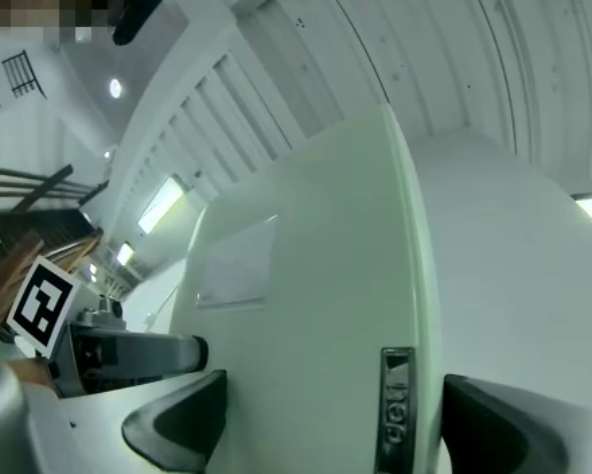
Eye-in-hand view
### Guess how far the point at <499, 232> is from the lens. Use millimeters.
The depth is 316 mm.

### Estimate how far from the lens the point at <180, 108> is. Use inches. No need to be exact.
I'd estimate 67 in.

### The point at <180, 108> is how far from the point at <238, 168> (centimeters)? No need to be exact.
Looks like 82 cm.

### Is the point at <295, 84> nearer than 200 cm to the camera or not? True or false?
true

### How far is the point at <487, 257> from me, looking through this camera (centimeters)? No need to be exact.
It's about 29 cm away.

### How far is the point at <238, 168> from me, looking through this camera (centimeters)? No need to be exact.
Roughly 185 cm from the viewpoint.

